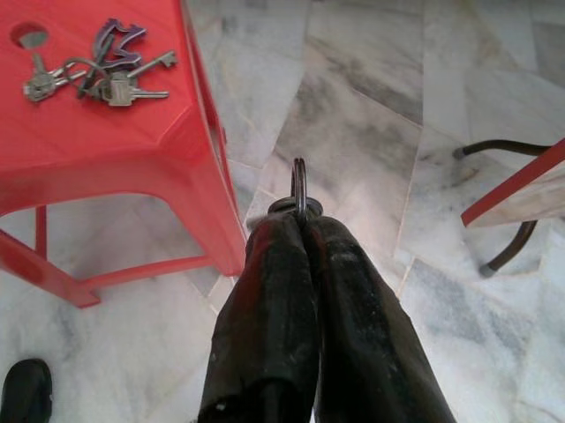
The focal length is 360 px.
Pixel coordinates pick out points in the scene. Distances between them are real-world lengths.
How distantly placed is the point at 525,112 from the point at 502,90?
7.8 cm

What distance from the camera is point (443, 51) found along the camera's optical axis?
0.917 m

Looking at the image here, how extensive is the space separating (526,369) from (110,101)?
0.823 meters

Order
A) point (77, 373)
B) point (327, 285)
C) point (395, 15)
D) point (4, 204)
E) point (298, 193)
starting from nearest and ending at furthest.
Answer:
point (327, 285) < point (298, 193) < point (4, 204) < point (77, 373) < point (395, 15)

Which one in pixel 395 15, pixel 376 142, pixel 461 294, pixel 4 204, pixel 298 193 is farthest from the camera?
pixel 395 15

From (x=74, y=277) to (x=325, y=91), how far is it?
0.671 meters

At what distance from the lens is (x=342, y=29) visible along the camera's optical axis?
918 mm

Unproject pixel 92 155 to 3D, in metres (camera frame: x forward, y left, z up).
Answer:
(0.270, 0.145, 0.041)

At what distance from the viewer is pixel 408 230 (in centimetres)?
75.2

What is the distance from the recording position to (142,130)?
0.919 feet

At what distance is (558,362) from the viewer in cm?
68.4

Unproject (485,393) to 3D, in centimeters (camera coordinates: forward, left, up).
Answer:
(65.3, -37.9, -34.4)

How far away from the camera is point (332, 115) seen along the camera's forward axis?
834 mm

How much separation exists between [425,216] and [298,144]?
32.2 cm

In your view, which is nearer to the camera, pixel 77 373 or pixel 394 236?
pixel 77 373

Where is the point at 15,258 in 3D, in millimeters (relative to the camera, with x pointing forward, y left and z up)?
(406, 306, -58)

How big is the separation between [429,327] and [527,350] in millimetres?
199

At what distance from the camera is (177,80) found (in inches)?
11.82

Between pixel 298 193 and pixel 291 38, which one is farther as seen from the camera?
pixel 291 38

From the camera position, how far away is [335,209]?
755 mm

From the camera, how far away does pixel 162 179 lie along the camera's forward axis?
0.300 m

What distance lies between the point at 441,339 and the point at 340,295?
72.8cm

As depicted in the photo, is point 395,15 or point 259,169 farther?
point 395,15
